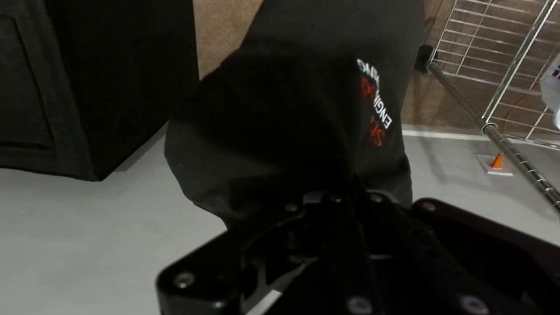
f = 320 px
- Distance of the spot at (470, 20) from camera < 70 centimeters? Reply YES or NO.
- NO
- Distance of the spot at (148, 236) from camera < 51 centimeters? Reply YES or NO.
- NO
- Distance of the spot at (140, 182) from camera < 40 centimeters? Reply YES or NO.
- NO
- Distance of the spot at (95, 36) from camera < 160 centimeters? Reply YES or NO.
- YES
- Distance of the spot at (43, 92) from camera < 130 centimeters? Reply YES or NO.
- YES
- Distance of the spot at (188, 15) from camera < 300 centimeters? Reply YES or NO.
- YES
